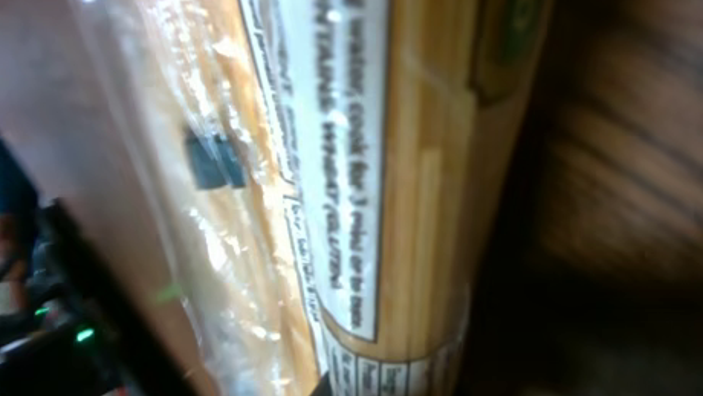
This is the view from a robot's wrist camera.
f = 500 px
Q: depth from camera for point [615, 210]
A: approximately 6.5 centimeters
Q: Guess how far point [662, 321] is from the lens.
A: approximately 6.6 centimeters
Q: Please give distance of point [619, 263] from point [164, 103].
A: approximately 14.8 centimeters
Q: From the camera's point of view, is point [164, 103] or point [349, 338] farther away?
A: point [164, 103]
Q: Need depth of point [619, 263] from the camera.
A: approximately 6.8 centimeters
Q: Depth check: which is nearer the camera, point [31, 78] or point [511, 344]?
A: point [511, 344]
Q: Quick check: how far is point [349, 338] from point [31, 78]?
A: approximately 34.3 centimeters
